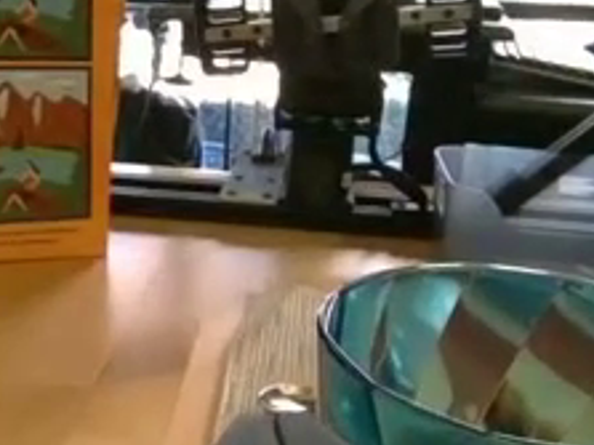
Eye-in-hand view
Prompt: Along the viewing direction, how far away is the spot at pixel (344, 107)? Roughly is fine. Tell me briefly.
Response: Roughly 728 millimetres.

Prompt: Along the viewing direction, how far away is the spot at pixel (512, 94)? Roughly is fine. Tell me briefly.
Response: Roughly 1097 millimetres.

Prompt: Along the viewing direction, how far away is the spot at pixel (512, 377)? Roughly is fine. Tell me briefly.
Response: Roughly 202 millimetres.

Prompt: Along the viewing direction, how far away is the spot at pixel (387, 326)? Roughly is fine. Tell me briefly.
Response: Roughly 193 millimetres.

